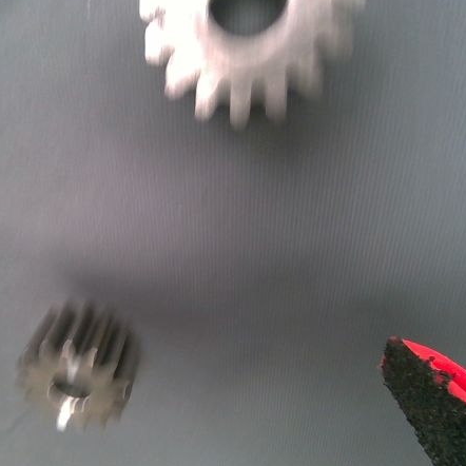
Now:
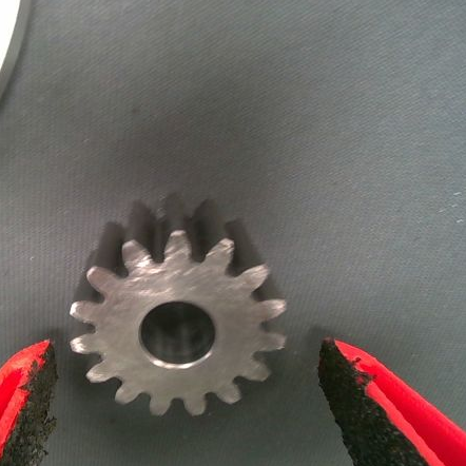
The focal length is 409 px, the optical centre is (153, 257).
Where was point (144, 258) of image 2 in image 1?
moved
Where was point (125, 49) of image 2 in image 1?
out of view
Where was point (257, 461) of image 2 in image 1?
[352, 235]
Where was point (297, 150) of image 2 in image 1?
out of view
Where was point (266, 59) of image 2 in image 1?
out of view
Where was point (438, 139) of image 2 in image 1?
out of view
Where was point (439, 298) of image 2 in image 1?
out of view
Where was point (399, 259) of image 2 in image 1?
out of view
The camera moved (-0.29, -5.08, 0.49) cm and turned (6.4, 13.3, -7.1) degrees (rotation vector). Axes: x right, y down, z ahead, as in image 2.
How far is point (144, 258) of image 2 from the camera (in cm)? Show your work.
In image 1: it moved, so can't triangulate
Estimated depth ≈ 7.2 cm
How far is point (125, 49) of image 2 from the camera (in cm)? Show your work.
In image 1: out of view, so can't triangulate
Estimated depth ≈ 8.1 cm
